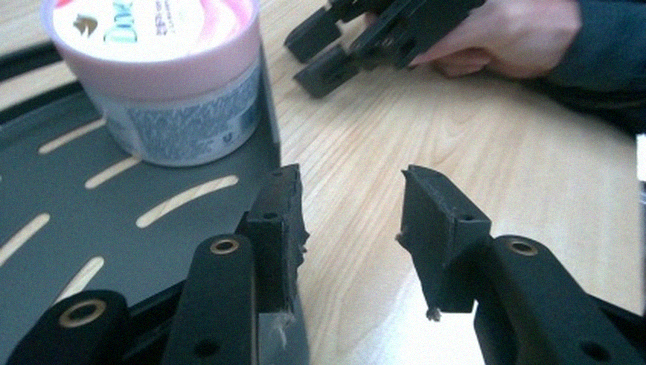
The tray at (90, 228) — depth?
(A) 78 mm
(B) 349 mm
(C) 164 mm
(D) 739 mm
(C) 164 mm
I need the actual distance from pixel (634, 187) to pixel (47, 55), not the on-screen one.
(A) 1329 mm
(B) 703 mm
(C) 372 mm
(C) 372 mm
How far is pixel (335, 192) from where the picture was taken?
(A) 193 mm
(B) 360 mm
(A) 193 mm
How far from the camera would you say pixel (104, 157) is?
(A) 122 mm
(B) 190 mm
(B) 190 mm
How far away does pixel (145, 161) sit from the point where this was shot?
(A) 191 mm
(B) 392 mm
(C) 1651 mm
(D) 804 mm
(A) 191 mm
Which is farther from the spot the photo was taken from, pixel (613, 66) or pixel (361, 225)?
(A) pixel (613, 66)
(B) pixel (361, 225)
(A) pixel (613, 66)
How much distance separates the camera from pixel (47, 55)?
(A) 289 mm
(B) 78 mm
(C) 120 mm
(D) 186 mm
(D) 186 mm
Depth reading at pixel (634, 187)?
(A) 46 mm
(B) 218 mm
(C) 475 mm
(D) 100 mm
(B) 218 mm
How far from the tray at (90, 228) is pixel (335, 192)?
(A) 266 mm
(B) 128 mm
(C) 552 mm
(B) 128 mm
